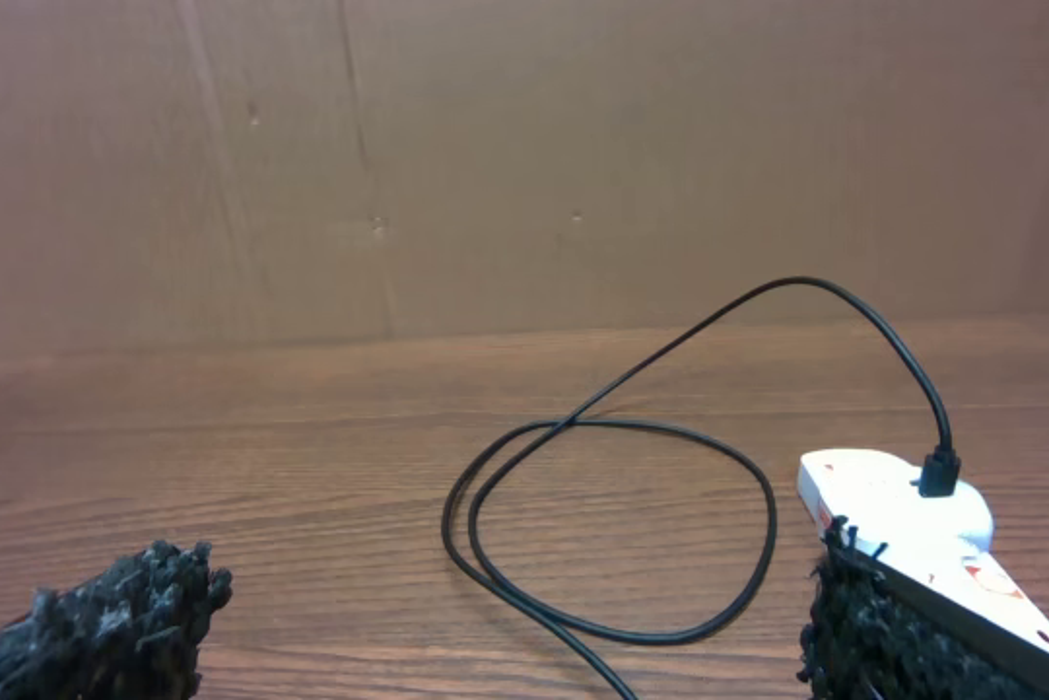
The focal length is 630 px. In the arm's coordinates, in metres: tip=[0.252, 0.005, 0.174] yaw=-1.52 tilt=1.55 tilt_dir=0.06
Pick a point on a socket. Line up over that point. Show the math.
Socket: pixel (892, 494)
Going straight down, the gripper lands: below the picture
Gap right in the picture ≈ 0.169 m
Gap up in the picture ≈ 0.172 m
Picture right, in the arm's axes = (cos(yaw), sin(yaw)) = (cos(-1.52), sin(-1.52)) = (0.051, -0.999)
Picture up, in the arm's axes = (-sin(yaw), cos(yaw)) = (0.999, 0.051)
Move = gap right · picture right + gap up · picture up = 0.169 · (0.051, -0.999) + 0.172 · (0.999, 0.051) = (0.180, -0.160) m
New position = tip + move = (0.252, 0.005) + (0.180, -0.160) = (0.432, -0.155) m
Length of the move = √(0.180² + (-0.160)²) = 0.241 m
Lined up before the move (within 0.02 m)? 0.241 ≥ 0.02, so no
